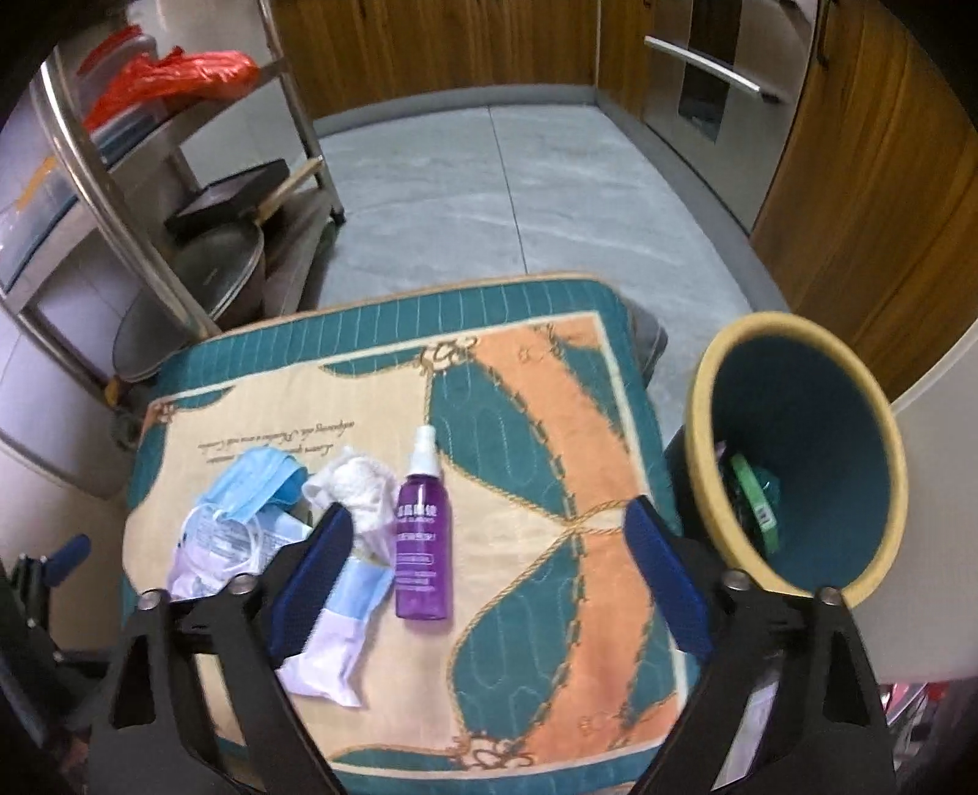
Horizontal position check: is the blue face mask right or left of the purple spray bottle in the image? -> Left.
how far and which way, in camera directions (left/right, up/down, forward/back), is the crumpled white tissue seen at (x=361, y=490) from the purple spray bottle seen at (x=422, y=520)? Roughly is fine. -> Left: 4 cm / up: 2 cm / forward: 0 cm.
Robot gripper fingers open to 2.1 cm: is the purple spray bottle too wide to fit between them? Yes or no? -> Yes.
